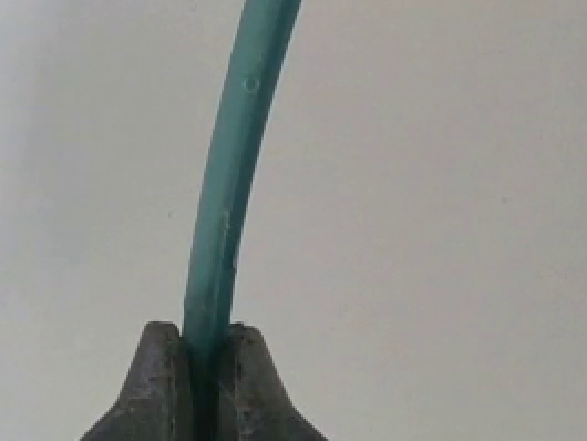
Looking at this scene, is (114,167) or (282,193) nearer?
(282,193)

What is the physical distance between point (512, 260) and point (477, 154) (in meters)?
0.04

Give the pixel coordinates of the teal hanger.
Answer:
(282, 32)

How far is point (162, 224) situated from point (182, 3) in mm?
87

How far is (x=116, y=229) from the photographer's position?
1.269 feet

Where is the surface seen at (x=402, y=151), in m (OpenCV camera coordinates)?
(0.036, -0.023, 0.324)

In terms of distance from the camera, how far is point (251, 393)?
11.0cm

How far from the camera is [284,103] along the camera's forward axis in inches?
13.69

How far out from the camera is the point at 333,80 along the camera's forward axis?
0.34 meters

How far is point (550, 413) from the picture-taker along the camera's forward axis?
0.973 feet

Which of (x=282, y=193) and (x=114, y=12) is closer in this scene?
(x=282, y=193)

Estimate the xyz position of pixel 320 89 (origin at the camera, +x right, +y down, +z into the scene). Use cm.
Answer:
(0.9, -4.6, 34.0)

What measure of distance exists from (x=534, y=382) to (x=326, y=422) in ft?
0.24

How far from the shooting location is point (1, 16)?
16.74 inches

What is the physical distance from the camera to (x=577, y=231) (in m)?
0.29

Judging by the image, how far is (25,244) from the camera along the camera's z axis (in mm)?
414

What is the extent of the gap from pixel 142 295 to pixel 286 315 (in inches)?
2.64
